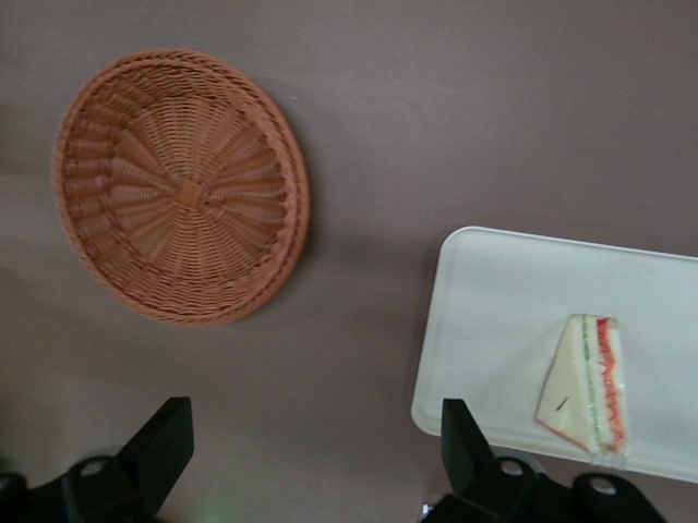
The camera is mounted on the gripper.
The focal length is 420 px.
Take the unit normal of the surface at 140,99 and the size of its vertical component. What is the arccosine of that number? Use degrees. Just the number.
59
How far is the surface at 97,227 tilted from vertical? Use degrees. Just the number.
33
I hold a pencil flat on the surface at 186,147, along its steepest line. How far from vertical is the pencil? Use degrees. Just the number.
85
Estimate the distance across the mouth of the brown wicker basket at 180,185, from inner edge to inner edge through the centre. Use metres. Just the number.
0.273
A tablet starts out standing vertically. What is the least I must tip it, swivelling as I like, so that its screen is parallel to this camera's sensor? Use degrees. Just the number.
74
